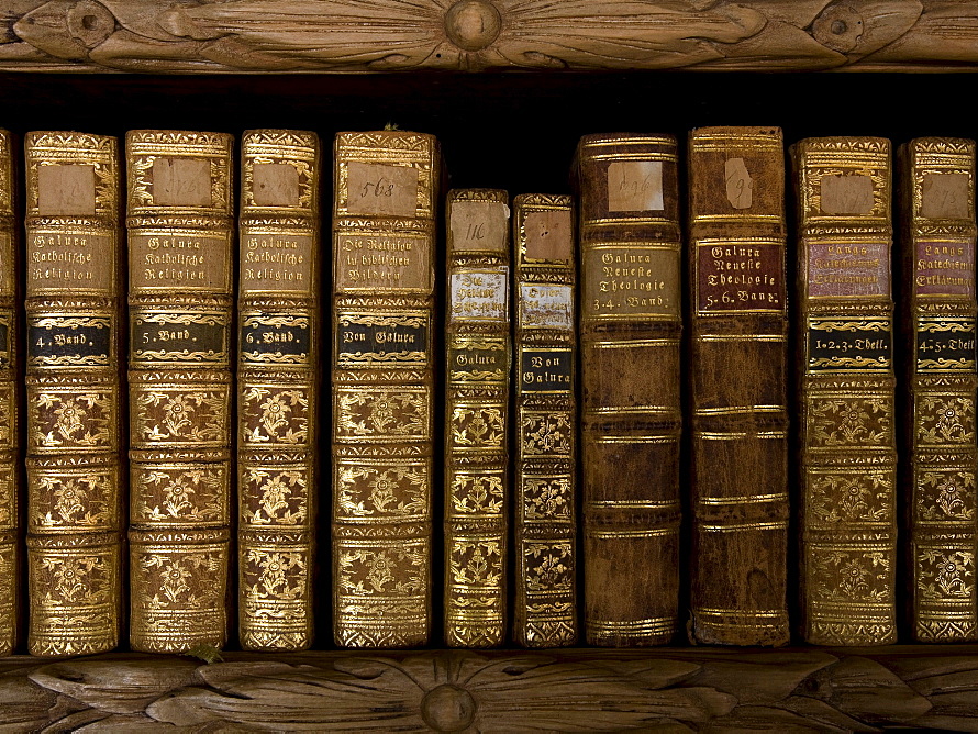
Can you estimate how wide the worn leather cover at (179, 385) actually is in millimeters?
39 mm.
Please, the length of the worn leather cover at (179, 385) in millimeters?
200 mm.
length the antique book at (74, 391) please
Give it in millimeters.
198 mm.
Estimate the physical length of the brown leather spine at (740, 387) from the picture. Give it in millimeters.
202 mm.
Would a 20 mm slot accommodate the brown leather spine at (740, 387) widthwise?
No.
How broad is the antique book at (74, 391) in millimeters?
34 mm.
